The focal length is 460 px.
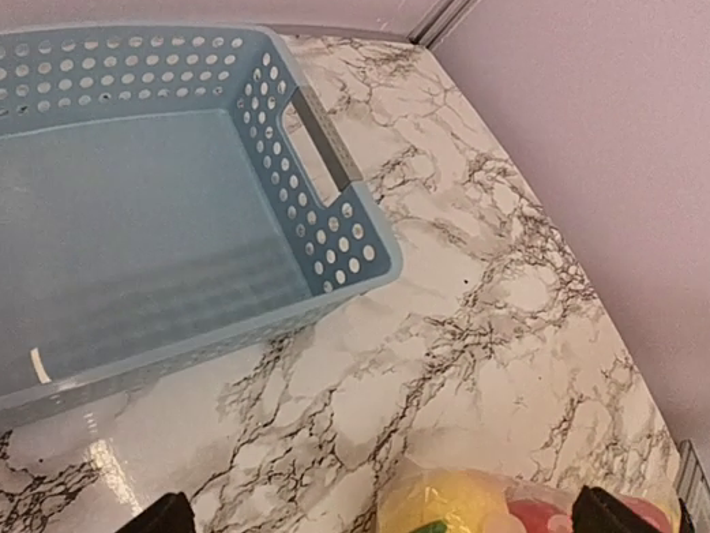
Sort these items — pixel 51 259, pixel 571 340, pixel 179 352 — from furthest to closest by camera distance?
1. pixel 571 340
2. pixel 51 259
3. pixel 179 352

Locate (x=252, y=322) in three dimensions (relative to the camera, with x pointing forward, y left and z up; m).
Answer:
(0.198, 0.045, -0.024)

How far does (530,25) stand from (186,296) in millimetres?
556

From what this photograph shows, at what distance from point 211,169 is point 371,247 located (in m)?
0.14

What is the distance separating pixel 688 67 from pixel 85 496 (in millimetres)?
675

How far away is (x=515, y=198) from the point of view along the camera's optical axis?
1.758ft

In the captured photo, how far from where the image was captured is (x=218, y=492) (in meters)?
0.23

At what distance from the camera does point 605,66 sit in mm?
486

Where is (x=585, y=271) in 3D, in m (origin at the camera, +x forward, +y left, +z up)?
(0.582, -0.317, -0.006)

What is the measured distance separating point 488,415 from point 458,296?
0.351 ft

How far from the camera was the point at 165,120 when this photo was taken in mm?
323

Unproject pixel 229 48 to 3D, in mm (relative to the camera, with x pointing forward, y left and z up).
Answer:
(300, 91, 157)

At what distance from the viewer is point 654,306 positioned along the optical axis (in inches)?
20.38

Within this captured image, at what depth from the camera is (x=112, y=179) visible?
280mm

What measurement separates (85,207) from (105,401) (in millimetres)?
124

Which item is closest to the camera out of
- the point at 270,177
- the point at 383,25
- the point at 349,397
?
the point at 349,397

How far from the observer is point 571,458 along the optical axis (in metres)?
0.38

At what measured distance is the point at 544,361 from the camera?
421mm

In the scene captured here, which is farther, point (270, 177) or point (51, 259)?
point (270, 177)

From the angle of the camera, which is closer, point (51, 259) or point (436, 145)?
point (51, 259)

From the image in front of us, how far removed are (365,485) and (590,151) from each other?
19.41 inches

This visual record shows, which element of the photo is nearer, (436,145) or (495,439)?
(495,439)

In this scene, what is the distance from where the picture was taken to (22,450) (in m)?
0.18
